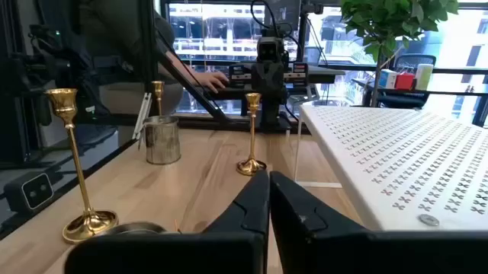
Where does the white rack at pixel [406, 155] sit laterally compared with the fingertips?
[a] right by 0.14 metres [b] left by 0.14 metres
Answer:
a
how far away is the white rack at pixel [406, 155] from the camera in this shot
[a] 0.45 metres [b] 0.24 metres [c] 0.12 metres
Answer:
b
